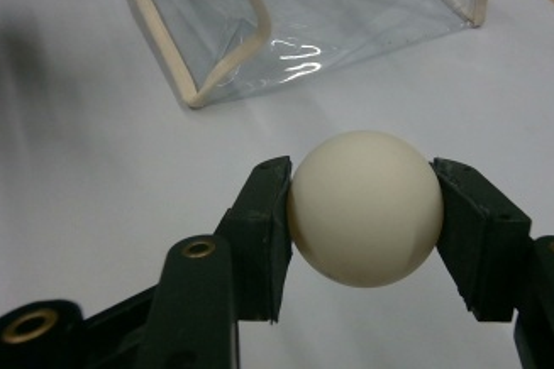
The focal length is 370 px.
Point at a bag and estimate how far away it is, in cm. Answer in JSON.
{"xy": [263, 38], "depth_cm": 21.0}
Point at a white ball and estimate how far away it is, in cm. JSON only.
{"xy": [365, 205], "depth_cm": 6.8}
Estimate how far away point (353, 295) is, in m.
0.177
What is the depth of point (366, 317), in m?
0.172
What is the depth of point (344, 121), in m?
0.238
